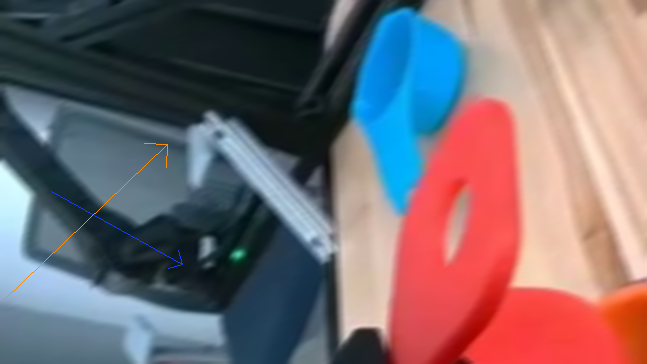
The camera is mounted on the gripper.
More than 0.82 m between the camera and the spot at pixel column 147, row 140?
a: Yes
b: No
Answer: a
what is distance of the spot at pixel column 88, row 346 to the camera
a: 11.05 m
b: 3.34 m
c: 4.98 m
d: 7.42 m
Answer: b
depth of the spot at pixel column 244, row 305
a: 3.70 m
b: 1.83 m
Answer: b
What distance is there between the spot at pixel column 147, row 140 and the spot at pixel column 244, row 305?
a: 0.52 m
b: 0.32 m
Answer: a
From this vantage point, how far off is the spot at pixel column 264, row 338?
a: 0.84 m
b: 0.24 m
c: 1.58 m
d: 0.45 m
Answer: c
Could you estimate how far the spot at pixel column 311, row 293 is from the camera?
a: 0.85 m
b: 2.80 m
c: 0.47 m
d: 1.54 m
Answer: d
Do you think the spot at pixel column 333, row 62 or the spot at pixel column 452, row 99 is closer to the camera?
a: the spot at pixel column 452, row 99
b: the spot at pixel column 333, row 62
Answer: a
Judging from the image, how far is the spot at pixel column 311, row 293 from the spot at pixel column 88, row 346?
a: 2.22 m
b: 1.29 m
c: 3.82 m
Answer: a
